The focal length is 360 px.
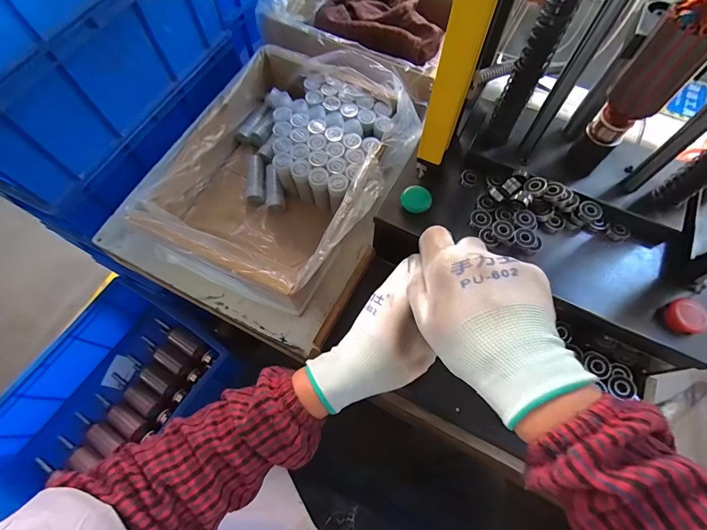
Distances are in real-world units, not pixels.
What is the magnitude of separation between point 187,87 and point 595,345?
77.8 cm

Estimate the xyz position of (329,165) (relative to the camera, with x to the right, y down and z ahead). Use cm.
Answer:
(-3.5, -14.4, 51.9)

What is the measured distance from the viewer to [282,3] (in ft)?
1.942

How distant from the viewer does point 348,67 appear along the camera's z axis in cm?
56.0

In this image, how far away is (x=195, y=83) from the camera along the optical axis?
67.8 cm

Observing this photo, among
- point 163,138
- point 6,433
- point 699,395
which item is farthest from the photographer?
point 6,433

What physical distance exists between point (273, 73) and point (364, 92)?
0.561 feet

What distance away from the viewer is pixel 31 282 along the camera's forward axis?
1328mm

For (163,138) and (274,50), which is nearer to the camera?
(274,50)

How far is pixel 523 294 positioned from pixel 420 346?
0.098 m

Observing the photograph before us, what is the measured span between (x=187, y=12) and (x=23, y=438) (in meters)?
0.983

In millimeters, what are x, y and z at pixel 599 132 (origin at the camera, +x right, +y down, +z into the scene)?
(269, -145, 392)

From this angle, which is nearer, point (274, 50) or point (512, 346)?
point (512, 346)

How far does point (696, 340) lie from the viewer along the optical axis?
0.392 m

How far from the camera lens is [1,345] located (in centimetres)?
135.7

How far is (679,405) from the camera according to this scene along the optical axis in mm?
461

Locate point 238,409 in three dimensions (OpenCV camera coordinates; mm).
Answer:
(-100, 126, 310)

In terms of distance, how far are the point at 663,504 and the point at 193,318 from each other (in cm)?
111.3

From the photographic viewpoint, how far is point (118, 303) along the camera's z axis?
86.7cm

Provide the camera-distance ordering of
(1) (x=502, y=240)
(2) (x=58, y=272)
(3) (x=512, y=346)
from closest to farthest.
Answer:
(3) (x=512, y=346)
(1) (x=502, y=240)
(2) (x=58, y=272)

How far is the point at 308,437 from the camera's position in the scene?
32.5 centimetres

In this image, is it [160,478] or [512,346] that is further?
[160,478]

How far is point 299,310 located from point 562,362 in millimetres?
333
